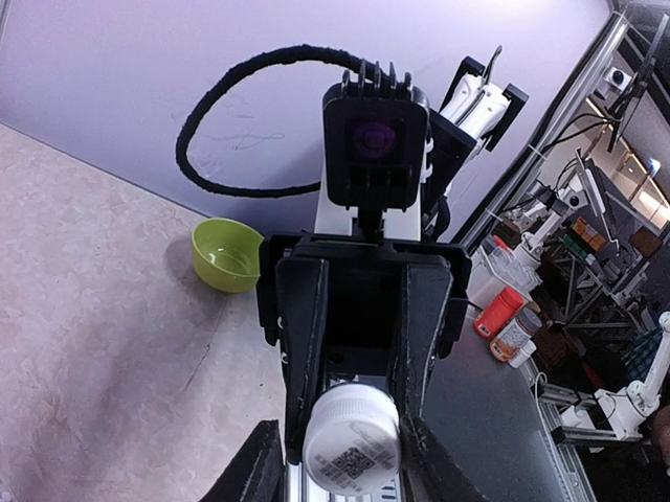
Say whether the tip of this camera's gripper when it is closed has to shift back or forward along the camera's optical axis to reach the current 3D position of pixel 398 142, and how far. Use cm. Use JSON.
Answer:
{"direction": "forward", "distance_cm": 2.5}

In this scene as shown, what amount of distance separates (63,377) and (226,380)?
0.543 feet

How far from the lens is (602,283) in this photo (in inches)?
108.43

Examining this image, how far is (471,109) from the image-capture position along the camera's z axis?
1.152 feet

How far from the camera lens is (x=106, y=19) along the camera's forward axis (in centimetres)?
44.0

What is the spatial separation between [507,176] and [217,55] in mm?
541

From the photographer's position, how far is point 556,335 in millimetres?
2546

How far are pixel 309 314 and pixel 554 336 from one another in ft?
10.045

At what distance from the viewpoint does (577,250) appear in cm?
319.3

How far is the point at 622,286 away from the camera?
98.54 inches

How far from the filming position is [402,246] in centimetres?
16.9

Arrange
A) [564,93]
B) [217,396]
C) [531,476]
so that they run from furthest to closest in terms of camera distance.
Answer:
[564,93] > [531,476] > [217,396]

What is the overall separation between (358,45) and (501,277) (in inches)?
21.66

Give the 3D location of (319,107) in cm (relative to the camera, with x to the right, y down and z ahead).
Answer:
(-2.6, -23.1, 56.0)

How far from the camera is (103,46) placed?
46.4cm

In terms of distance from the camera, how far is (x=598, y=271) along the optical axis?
2946 mm

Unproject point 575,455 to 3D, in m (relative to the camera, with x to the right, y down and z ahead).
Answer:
(0.452, 0.386, 0.523)

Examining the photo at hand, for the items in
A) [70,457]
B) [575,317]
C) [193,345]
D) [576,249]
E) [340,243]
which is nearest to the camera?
[340,243]

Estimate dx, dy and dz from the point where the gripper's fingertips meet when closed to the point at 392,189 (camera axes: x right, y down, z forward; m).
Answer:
(0.019, -0.074, 0.040)

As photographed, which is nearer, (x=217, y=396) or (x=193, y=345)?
(x=217, y=396)

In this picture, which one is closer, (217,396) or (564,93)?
(217,396)

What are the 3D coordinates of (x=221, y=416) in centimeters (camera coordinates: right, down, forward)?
(-10.9, 15.7, 31.7)

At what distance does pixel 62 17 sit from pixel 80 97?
6.20 inches

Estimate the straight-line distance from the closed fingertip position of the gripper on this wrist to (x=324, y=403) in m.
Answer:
0.010

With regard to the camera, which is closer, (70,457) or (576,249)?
(70,457)

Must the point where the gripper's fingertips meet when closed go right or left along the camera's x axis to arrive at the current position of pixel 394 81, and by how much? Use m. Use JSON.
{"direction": "right", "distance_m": 0.017}

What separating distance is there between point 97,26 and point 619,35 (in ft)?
2.980
